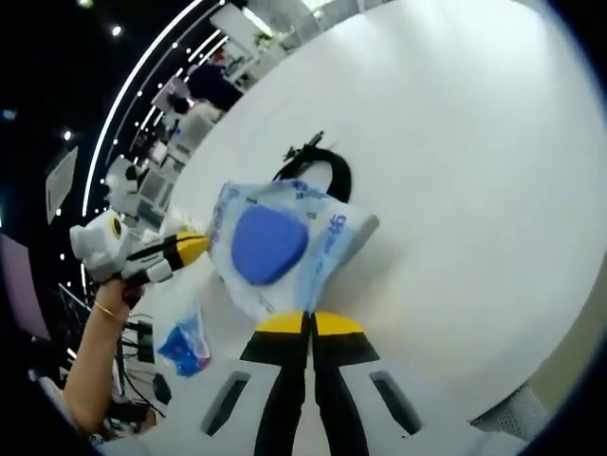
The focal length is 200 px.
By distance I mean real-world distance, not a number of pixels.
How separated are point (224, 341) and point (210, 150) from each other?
689 millimetres

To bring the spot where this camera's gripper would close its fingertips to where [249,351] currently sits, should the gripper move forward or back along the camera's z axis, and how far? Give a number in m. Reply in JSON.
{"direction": "back", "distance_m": 0.059}

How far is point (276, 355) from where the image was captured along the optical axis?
6.7 centimetres

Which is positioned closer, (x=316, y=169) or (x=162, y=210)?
(x=316, y=169)

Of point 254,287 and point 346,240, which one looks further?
point 254,287

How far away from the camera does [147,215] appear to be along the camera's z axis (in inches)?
100.12

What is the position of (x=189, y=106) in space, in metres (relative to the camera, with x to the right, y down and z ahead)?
(-1.425, -1.409, 1.807)

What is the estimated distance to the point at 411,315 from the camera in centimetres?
11.3

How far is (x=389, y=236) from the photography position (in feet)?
0.486

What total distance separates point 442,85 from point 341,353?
28.6 centimetres

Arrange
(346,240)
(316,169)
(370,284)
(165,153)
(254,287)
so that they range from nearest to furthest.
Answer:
(346,240) < (370,284) < (254,287) < (316,169) < (165,153)

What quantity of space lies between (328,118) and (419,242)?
0.724 feet

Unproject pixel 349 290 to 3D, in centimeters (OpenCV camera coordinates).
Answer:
(3.3, 5.2, 15.0)

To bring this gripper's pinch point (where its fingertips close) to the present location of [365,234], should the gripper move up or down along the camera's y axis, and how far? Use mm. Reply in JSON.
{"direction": "up", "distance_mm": 49}

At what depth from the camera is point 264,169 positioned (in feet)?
1.026

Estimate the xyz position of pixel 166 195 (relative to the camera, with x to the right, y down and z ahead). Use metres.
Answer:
(-1.992, -0.408, 2.311)

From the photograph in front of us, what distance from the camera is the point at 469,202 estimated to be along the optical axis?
11.4 cm

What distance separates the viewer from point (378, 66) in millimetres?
251

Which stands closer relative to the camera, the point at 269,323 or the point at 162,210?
the point at 269,323

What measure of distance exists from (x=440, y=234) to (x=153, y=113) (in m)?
5.652

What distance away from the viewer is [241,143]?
45.0 centimetres

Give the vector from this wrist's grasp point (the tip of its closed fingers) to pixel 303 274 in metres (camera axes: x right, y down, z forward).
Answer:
(-0.014, -0.020, 0.012)

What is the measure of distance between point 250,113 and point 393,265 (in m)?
0.601

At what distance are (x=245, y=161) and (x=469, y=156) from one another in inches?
14.77

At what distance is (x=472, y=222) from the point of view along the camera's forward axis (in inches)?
4.26

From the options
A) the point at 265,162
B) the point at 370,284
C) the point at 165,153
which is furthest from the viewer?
the point at 165,153

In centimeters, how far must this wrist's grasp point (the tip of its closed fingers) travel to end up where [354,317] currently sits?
3.0
